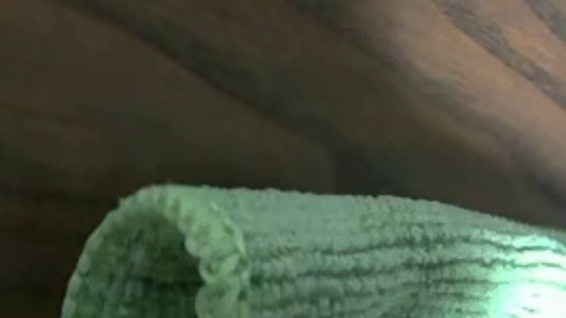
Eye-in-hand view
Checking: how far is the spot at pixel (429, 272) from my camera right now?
9.9 cm
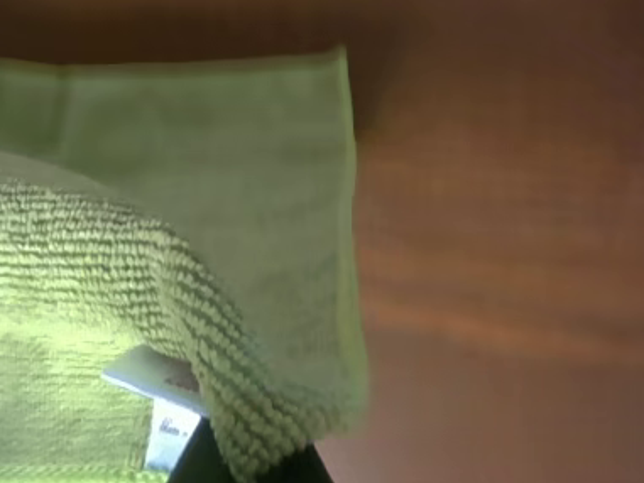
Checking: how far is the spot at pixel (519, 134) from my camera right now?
27.2 cm
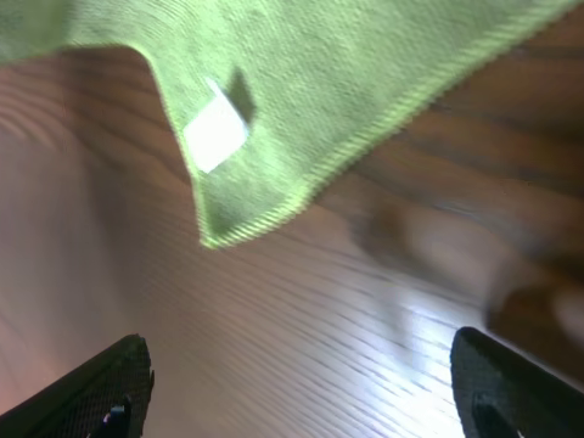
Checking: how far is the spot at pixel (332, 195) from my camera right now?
13.0 cm
